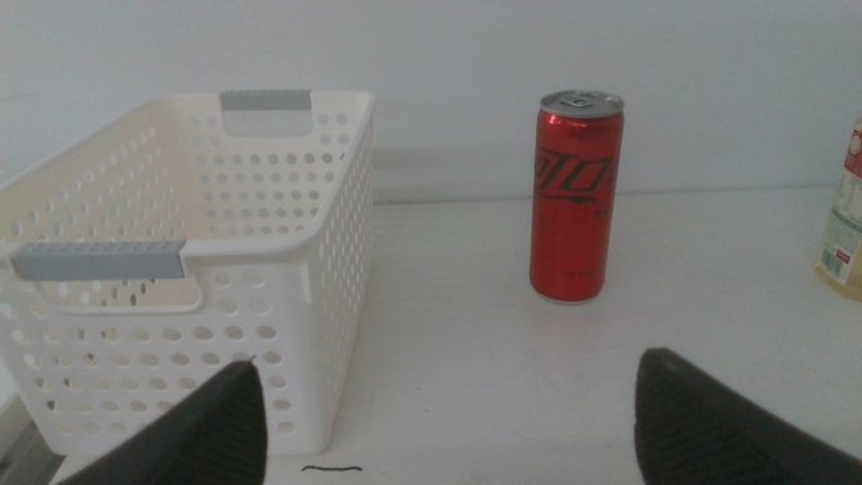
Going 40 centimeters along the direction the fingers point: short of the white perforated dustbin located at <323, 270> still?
no
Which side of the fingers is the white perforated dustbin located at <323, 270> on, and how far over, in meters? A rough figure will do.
left 0.06
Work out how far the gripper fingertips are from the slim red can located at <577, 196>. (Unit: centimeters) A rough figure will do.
31
